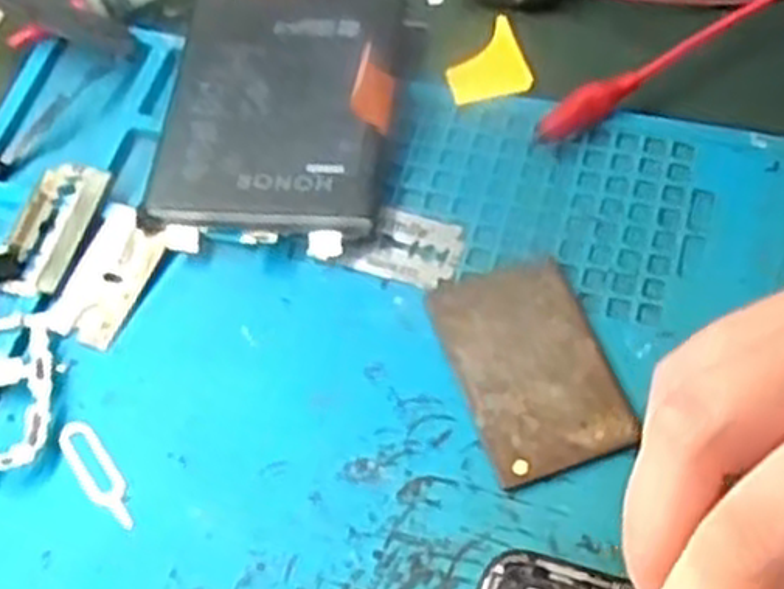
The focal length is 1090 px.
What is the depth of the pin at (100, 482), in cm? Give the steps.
Edge pixels: (65, 423), (131, 529)
Real span ≈ 3.0 cm
Span in pixels = √((131 − 65)² + (529 − 423)²) = 125 px
Depth = focal length × real span ÷ span in pixels = 1090 × 3.0 ÷ 125 = 26.2 cm
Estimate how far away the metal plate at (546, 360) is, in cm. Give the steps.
Edge pixels: (491, 270), (576, 468)
Real span ≈ 5.4 cm
Span in pixels = √((576 − 491)² + (468 − 270)²) = 215 px
Depth = focal length × real span ÷ span in pixels = 1090 × 5.4 ÷ 215 = 27.4 cm
